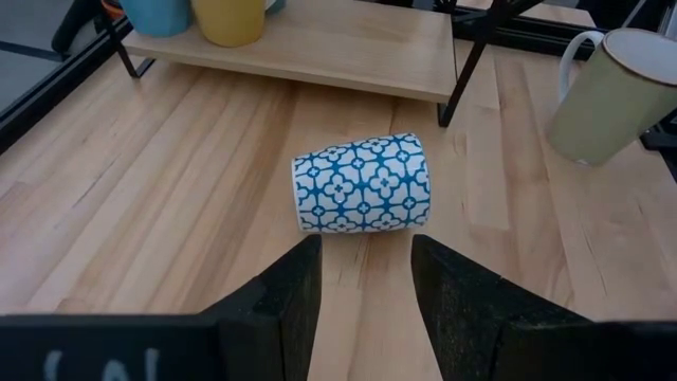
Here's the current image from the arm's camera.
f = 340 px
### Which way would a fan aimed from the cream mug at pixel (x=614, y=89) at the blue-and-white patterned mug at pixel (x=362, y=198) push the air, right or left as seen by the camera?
left

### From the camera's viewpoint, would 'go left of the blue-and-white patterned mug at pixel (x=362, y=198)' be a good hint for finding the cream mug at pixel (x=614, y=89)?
no

